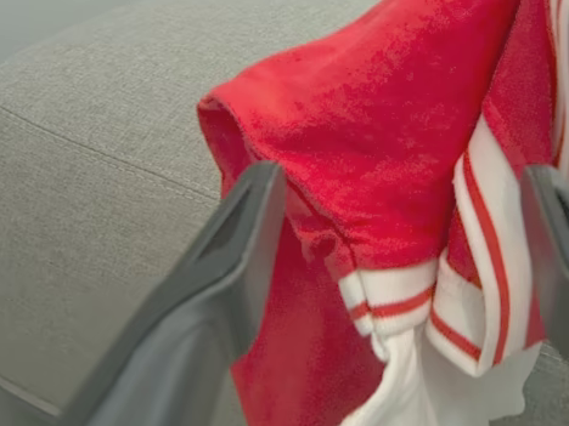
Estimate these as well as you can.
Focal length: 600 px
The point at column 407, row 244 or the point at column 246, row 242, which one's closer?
point at column 246, row 242

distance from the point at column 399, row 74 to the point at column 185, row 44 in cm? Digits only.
32.5

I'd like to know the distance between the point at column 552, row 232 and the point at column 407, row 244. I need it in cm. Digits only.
7.2

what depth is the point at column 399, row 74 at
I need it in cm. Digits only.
15.3

